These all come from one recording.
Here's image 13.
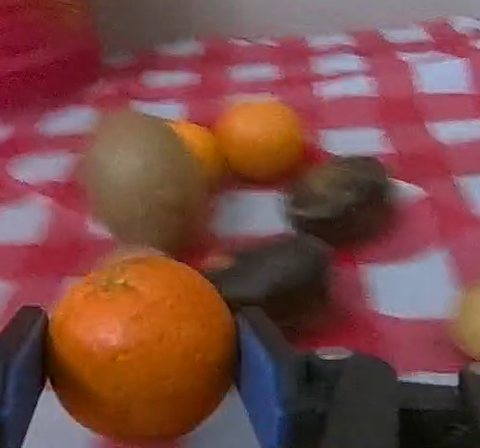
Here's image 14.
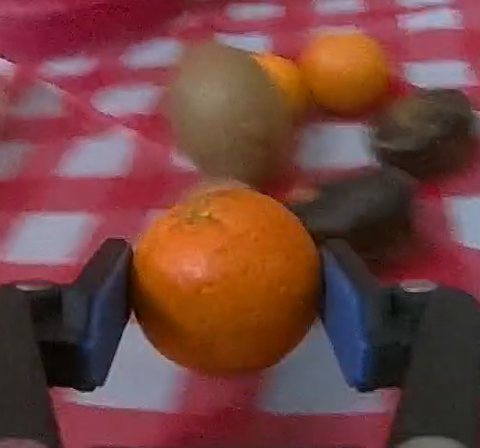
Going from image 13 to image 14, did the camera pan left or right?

left

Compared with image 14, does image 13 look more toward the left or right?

right

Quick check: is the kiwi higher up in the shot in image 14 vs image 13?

yes

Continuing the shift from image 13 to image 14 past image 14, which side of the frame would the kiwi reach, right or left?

right

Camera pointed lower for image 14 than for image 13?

yes

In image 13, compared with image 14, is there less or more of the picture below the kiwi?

less

